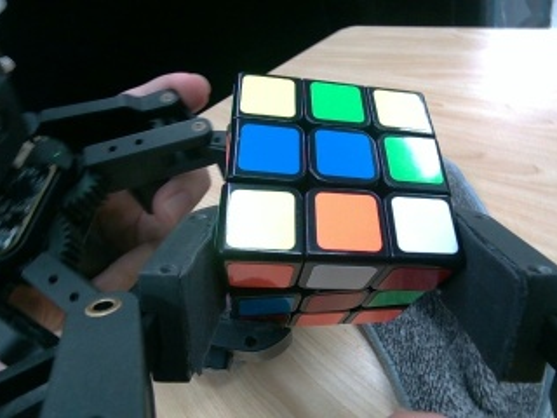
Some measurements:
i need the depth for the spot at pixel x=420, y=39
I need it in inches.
Approximately 20 inches
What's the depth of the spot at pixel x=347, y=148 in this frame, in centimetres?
Approximately 9 centimetres
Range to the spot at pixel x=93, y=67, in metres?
Approximately 0.93 metres
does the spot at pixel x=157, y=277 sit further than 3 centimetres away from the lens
Yes
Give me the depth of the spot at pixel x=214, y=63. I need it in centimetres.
Approximately 114 centimetres
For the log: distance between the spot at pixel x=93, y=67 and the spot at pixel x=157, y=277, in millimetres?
Approximately 1027 millimetres
